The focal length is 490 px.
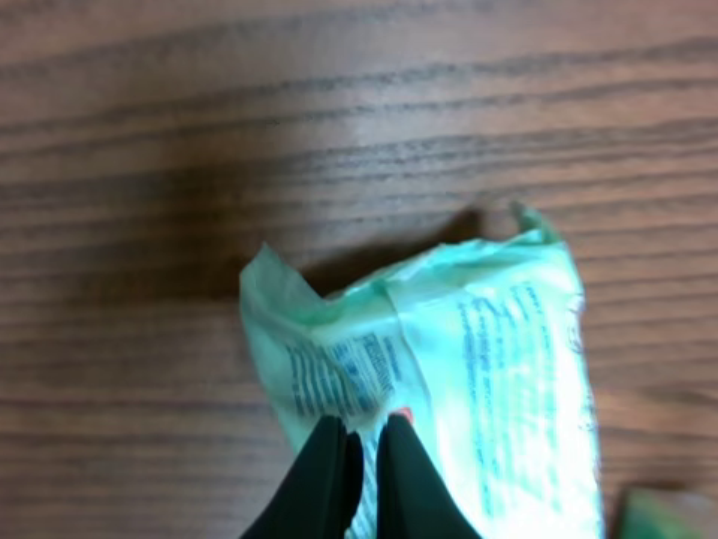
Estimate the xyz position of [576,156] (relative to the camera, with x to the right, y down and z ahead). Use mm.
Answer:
(59, -31, 132)

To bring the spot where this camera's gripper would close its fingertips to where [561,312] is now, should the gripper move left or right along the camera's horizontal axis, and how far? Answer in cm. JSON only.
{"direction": "right", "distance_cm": 4.6}

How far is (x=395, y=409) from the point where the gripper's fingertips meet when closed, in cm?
1.6

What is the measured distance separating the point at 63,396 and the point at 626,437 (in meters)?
0.162

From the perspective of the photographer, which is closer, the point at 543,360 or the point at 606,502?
the point at 543,360

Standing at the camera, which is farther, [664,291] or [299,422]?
[664,291]

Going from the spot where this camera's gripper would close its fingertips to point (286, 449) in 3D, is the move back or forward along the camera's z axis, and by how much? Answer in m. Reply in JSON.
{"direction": "forward", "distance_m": 0.038}

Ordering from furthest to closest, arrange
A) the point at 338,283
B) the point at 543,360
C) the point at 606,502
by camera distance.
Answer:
the point at 606,502 > the point at 338,283 > the point at 543,360

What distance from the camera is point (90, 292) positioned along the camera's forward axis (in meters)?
0.118

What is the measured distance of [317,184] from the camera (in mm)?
122

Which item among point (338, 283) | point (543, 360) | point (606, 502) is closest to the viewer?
point (543, 360)

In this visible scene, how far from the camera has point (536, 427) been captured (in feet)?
0.367

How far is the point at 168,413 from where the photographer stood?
0.414 feet

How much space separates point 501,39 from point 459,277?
0.066 meters

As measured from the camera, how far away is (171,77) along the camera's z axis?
112mm

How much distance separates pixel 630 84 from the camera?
0.430 feet

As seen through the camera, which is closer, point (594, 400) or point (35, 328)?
point (35, 328)

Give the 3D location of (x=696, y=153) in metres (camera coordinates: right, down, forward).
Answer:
(0.095, -0.033, 0.138)

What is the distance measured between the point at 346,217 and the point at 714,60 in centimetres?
11.0

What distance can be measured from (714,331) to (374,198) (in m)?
0.114

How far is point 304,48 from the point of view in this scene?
0.116 m

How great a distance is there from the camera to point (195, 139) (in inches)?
4.55

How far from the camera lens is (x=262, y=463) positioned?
133 millimetres

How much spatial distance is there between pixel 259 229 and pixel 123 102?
4.3 centimetres

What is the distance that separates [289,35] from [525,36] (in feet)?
0.197

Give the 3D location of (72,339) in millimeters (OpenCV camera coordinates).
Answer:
(-71, 17, 119)

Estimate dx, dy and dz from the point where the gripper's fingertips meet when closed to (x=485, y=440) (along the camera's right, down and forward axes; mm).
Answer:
(32, 6, 17)
